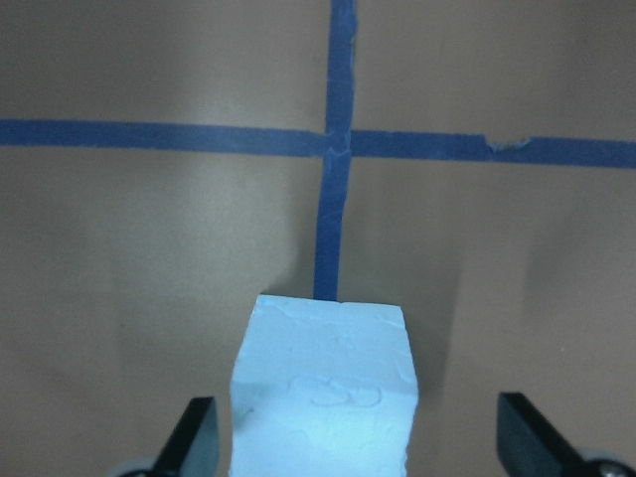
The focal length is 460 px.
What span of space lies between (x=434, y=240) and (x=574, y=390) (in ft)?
0.317

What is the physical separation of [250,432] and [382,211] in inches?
3.63

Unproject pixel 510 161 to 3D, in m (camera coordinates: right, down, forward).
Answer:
(0.071, -0.029, 0.171)

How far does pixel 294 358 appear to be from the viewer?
156 mm

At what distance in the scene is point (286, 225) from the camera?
184mm

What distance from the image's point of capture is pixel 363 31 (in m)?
0.159

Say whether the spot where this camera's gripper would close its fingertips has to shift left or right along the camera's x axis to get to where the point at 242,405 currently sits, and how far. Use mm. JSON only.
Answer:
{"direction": "left", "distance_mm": 35}

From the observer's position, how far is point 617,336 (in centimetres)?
19.4

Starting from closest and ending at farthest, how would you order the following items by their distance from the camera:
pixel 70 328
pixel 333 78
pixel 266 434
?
pixel 266 434 → pixel 333 78 → pixel 70 328

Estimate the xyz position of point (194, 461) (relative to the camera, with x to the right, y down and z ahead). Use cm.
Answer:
(-3.3, 5.8, 12.1)

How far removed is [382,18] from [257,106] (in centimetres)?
5.3

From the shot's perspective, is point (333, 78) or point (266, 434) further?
point (333, 78)

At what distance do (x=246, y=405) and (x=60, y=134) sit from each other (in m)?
0.124

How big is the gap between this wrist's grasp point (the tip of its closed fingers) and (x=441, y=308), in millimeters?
59

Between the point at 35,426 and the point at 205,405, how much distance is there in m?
0.146

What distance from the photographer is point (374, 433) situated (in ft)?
0.463

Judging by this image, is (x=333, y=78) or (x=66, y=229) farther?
(x=66, y=229)

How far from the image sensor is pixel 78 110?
0.567ft

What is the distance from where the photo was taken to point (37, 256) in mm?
195

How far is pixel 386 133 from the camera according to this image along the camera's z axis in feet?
0.558

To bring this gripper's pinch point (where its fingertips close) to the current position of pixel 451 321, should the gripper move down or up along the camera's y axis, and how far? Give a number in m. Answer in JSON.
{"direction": "up", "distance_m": 0.023}

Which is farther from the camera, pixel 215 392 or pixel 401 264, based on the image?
pixel 215 392

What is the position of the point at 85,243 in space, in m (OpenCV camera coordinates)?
(-0.097, 0.002, 0.191)

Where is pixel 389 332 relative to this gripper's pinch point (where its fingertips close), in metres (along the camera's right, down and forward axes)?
(0.014, -0.022, 0.014)

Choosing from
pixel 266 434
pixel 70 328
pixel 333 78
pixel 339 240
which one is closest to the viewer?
pixel 266 434

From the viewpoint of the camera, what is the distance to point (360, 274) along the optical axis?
0.625ft

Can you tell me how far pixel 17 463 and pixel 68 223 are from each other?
0.465ft
